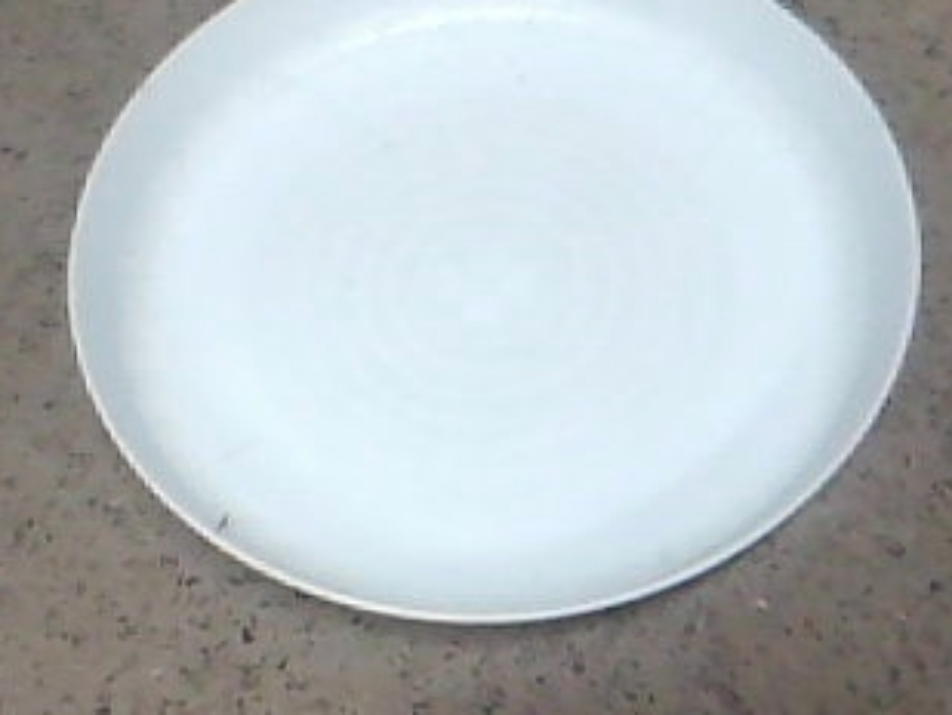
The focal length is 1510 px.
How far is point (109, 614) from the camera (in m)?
0.319
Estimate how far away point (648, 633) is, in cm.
30.8
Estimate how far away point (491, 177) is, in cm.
35.7
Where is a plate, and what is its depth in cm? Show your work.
Location: (497, 248)
Opposite edges: (69, 272), (916, 272)
Span in pixels = 916 - 69 = 847 px
Actual span: about 18.3 cm
Distance from the camera = focal length * actual span / span in pixels = 1510 * 18.3 / 847 = 32.6 cm
